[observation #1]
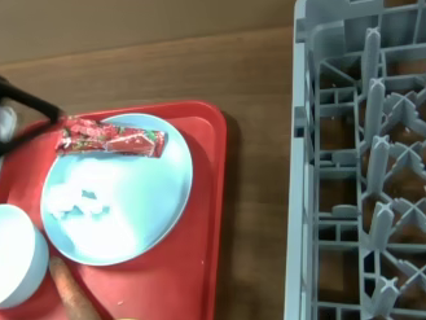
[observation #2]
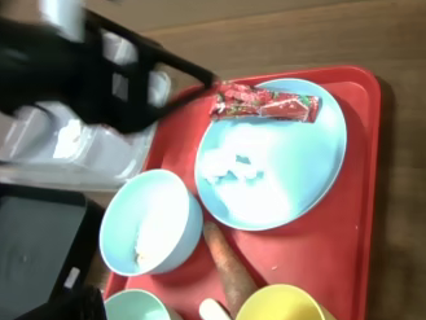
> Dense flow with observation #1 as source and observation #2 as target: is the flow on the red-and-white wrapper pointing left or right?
right
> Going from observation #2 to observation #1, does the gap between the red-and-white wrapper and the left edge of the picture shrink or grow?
shrink
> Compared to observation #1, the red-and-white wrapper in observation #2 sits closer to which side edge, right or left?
right
